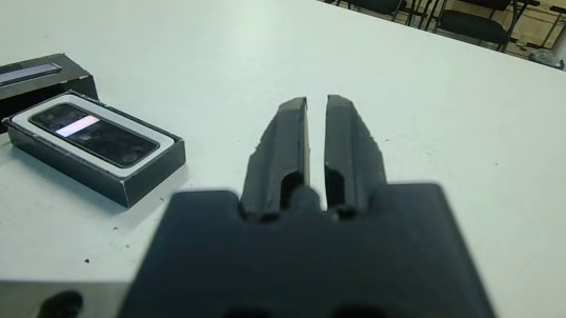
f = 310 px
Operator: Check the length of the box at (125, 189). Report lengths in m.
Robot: 0.107 meters
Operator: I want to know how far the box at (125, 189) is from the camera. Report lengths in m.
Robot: 0.174 meters
